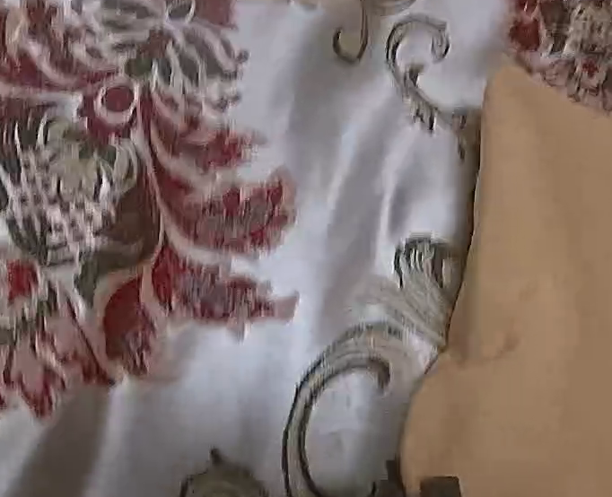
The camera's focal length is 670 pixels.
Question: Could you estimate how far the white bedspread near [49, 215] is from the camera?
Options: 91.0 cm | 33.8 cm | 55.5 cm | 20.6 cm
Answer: 20.6 cm

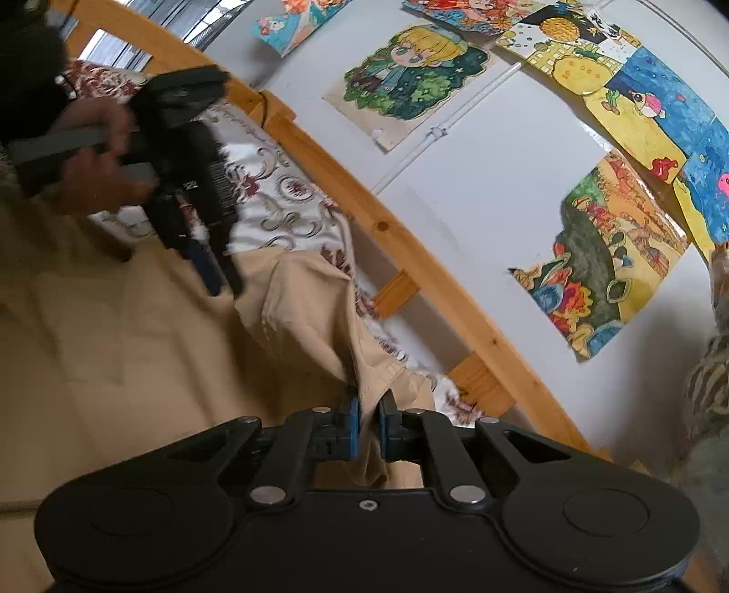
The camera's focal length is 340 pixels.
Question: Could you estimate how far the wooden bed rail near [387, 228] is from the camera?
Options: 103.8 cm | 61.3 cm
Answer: 61.3 cm

